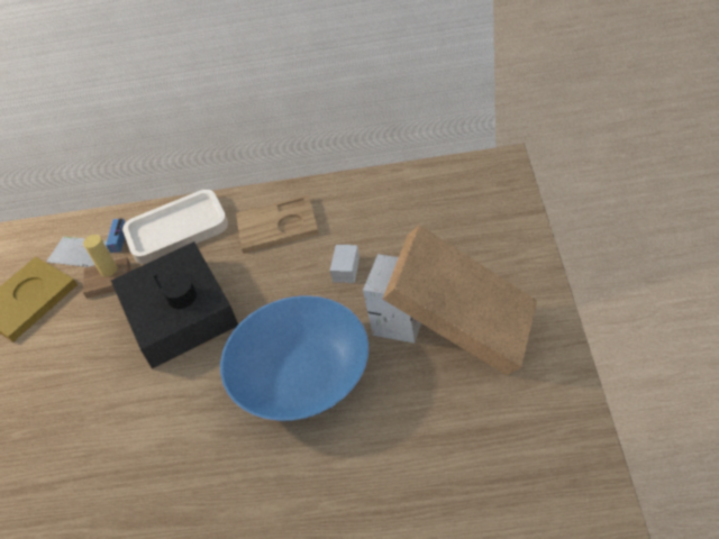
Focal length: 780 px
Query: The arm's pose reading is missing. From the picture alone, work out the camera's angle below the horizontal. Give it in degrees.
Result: 48 deg
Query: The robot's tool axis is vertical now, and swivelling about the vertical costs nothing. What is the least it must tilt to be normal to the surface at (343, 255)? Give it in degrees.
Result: 0 deg
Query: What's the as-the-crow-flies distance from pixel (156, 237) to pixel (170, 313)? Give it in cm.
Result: 20 cm
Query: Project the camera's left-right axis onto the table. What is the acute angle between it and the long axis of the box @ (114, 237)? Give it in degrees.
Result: 89 deg
